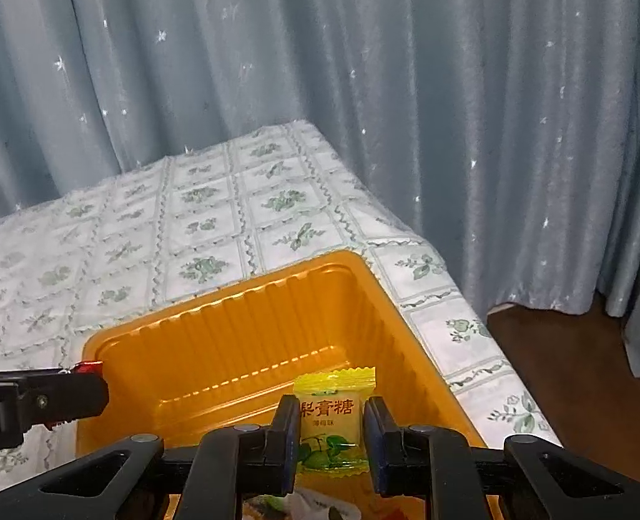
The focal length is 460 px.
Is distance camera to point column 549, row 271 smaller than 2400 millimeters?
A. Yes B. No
A
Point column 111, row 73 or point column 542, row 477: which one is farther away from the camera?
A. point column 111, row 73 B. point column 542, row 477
A
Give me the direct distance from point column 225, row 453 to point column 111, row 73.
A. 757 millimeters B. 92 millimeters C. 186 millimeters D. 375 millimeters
A
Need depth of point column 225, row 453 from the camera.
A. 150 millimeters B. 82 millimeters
B
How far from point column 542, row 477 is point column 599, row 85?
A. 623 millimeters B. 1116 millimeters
B
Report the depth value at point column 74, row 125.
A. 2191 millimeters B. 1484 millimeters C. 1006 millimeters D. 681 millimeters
D
